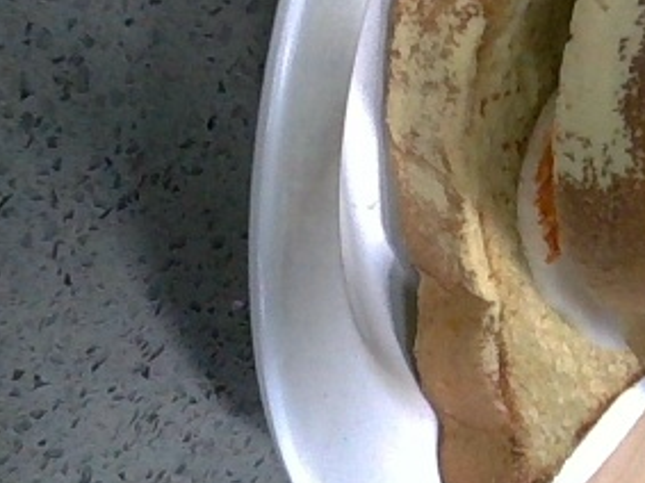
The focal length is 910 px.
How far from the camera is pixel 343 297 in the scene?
13.5 centimetres

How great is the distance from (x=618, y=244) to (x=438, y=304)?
4.9 centimetres

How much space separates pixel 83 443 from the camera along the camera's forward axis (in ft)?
0.454

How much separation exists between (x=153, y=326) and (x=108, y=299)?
12 millimetres

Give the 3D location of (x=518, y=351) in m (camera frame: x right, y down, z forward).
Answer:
(0.034, 0.019, 0.166)

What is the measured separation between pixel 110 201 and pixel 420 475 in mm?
81

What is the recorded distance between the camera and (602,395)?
0.639ft

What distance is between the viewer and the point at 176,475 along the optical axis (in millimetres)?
158

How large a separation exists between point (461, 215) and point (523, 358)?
32mm

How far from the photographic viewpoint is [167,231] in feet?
0.448

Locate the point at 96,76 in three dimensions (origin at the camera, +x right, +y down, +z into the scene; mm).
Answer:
(-30, -22, 117)

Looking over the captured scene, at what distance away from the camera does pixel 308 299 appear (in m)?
0.122

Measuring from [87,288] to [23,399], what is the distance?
0.018m

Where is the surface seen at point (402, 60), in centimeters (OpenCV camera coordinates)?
(1.3, -2.9, 14.7)

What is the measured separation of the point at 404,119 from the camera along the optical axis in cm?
15.1

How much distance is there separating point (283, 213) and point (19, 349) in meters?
0.044

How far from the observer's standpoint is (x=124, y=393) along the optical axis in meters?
0.141

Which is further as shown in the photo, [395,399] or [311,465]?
[395,399]

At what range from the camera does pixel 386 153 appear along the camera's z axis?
0.519 ft

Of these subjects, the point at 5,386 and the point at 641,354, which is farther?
the point at 641,354
